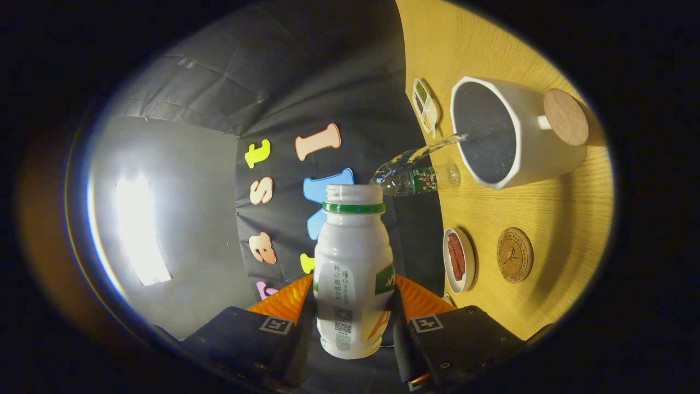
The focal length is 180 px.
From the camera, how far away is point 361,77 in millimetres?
693

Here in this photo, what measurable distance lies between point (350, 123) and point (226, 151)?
1208 millimetres

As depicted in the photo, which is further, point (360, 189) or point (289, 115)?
point (289, 115)

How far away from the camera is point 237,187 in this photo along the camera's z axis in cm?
119.6

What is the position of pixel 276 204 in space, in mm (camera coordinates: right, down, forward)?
(-474, 7, 1010)

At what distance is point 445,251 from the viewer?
1.381 feet

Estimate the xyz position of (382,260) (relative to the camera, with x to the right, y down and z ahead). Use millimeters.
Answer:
(15, 36, 94)

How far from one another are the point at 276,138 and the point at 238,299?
175.2cm

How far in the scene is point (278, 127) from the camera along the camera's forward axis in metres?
0.979

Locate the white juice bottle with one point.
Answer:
[353,273]

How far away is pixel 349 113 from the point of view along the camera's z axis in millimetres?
842

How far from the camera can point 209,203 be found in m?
1.167

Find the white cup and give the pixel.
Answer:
(511, 134)

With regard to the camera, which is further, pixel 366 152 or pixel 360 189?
pixel 366 152

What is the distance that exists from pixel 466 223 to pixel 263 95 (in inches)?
47.91

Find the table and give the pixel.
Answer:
[552,213]

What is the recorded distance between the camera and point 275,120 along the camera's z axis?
95.4 centimetres

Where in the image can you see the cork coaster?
(514, 255)

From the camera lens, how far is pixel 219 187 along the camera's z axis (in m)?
1.228

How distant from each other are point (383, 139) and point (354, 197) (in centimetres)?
79.1

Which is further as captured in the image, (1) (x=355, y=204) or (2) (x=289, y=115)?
(2) (x=289, y=115)
